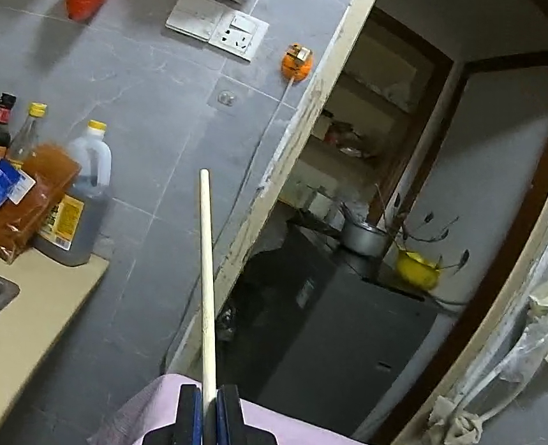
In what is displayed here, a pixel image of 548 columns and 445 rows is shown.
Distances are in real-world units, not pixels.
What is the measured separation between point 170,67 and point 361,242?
42.50 inches

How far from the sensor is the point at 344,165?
2154mm

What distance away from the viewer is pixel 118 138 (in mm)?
682

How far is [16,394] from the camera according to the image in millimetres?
312

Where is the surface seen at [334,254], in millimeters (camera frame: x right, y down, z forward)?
(223, 111, 1436)

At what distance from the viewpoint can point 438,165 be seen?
185.1cm

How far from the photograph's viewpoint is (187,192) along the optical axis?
728 millimetres

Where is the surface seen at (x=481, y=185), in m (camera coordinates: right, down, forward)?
(0.864, -0.186, 1.475)

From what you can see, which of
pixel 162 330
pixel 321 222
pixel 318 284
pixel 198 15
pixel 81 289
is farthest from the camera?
pixel 321 222

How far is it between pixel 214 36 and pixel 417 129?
1620 millimetres

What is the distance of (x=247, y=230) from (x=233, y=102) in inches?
9.83

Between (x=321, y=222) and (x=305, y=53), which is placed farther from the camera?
(x=321, y=222)

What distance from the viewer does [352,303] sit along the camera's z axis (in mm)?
1236

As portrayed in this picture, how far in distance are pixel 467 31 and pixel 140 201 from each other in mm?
2130

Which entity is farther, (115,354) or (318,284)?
(318,284)

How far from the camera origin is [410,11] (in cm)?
187.6

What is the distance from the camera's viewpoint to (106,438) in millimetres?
520

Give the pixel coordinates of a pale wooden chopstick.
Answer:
[206,298]
